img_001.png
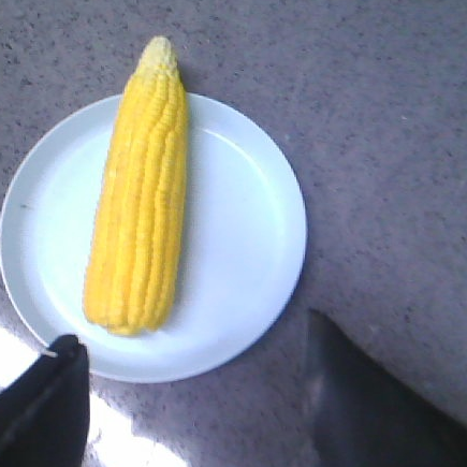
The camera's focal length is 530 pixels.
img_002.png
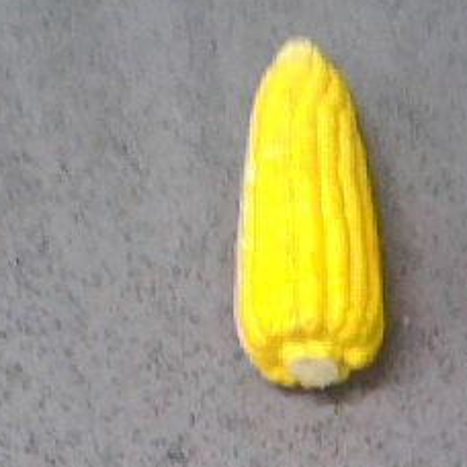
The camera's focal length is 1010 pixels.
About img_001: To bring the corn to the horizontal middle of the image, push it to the right.
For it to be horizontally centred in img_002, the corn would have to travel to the left.
